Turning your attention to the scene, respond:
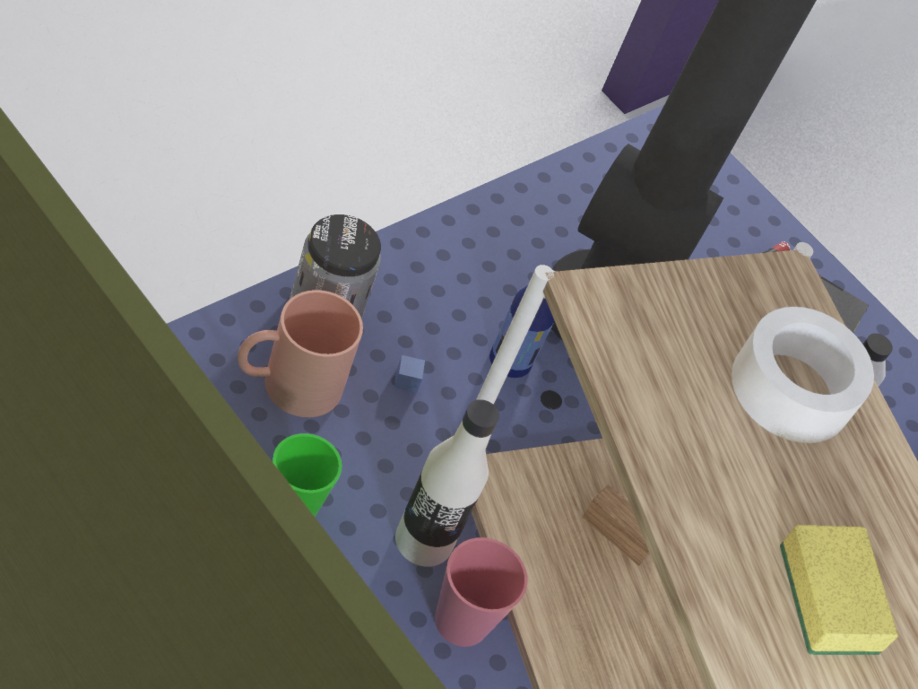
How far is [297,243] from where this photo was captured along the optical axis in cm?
259.5

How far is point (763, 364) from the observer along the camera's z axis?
1.30m

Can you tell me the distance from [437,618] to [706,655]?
0.38 meters

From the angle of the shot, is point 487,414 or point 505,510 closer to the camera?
point 487,414

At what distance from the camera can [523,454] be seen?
5.355 ft

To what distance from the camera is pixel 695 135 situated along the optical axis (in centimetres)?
155.1

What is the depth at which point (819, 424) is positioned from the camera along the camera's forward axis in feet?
4.29

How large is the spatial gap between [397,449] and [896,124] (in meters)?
1.93

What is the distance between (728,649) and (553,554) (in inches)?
15.67

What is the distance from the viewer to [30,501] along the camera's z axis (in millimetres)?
1211

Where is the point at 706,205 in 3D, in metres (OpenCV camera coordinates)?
(0.260, -0.145, 1.616)

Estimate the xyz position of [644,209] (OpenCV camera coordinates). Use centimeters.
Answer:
(19.3, -14.1, 161.2)

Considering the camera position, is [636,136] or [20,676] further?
[636,136]

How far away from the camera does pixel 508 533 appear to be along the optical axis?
5.146 ft

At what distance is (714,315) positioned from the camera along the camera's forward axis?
1391 mm

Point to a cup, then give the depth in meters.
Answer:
(482, 586), 1.507 meters

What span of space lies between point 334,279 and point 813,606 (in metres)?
0.63

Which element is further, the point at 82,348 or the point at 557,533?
the point at 557,533
